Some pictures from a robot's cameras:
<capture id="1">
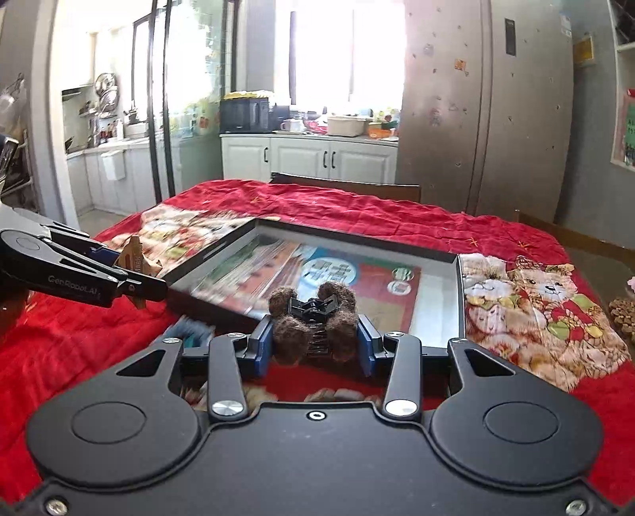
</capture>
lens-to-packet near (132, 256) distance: 0.7 ft
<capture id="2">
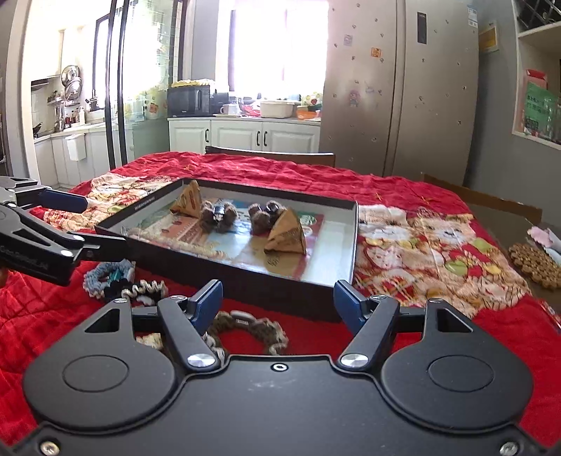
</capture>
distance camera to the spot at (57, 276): 0.3 ft
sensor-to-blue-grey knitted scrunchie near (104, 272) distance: 0.8 ft
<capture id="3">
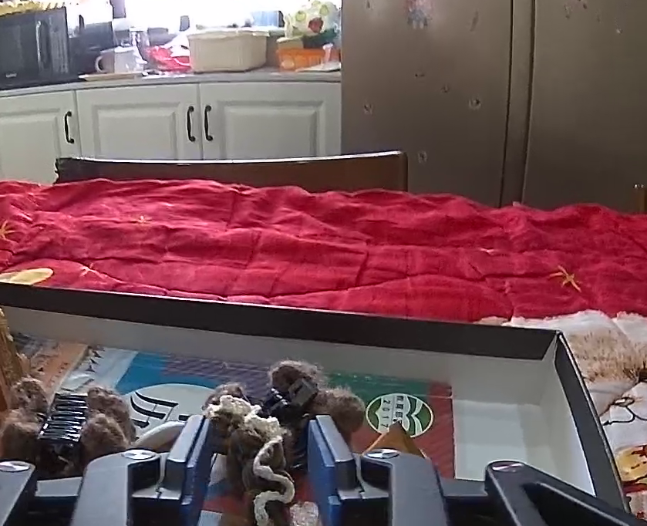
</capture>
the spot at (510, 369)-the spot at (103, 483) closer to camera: the spot at (103, 483)
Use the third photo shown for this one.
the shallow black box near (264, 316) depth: 0.9 ft
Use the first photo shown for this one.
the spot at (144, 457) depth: 0.1 ft
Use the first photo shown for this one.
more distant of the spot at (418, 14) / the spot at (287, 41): the spot at (287, 41)
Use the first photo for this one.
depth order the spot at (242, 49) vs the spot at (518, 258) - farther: the spot at (242, 49)
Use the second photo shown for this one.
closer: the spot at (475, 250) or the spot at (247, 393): the spot at (247, 393)
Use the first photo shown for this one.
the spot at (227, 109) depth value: 6.7 ft
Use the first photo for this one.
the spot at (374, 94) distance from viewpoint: 6.6 ft
